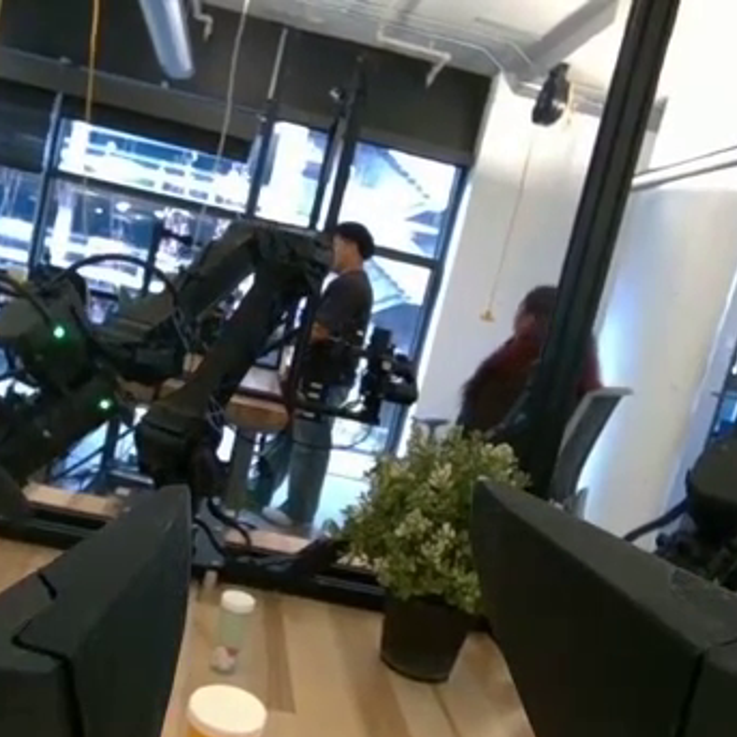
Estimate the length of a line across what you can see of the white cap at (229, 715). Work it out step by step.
Actual size ≈ 4.4 cm
Endpoints: (191, 696), (260, 730)
Size in the image = √((260 - 191)² + (730 - 696)²) = 77 px
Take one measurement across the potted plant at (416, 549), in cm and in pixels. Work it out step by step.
Actual size ≈ 21.4 cm
Endpoints: (380, 649), (460, 431)
Size in the image = √((460 - 380)² + (649 - 431)²) = 232 px
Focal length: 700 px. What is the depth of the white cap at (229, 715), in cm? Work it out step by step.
Depth = focal length × actual size / size in the image = 700 × 4.4 / 77 = 40.0 cm
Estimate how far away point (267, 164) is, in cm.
386.5
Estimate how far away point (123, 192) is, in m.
3.875
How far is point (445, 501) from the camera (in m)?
0.562
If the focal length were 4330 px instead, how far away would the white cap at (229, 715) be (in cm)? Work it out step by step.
Depth = focal length × actual size / size in the image = 4330 × 4.4 / 77 = 247.4 cm
